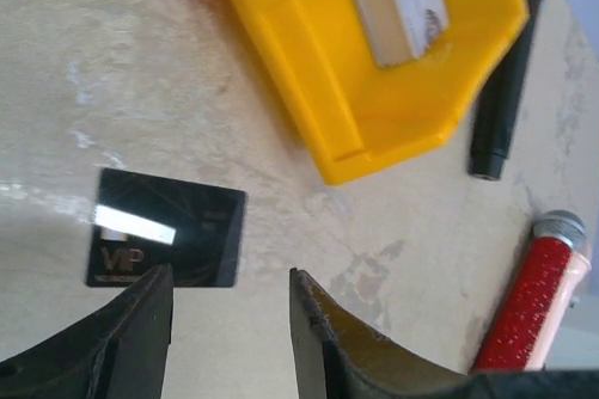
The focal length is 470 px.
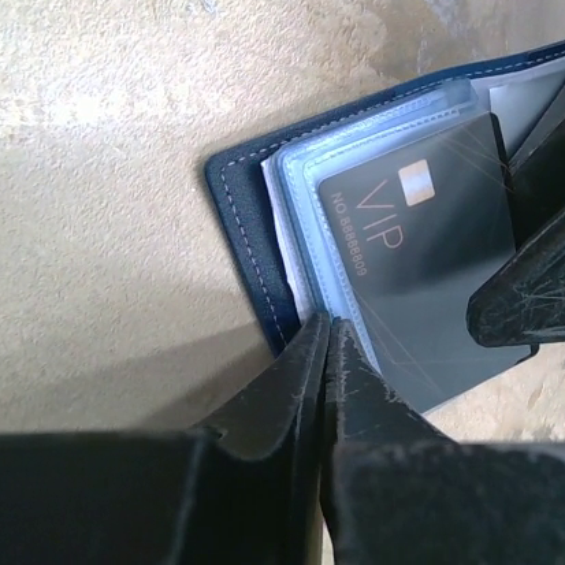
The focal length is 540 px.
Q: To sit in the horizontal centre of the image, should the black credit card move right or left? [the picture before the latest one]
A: Right
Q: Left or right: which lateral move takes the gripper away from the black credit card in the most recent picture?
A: Left
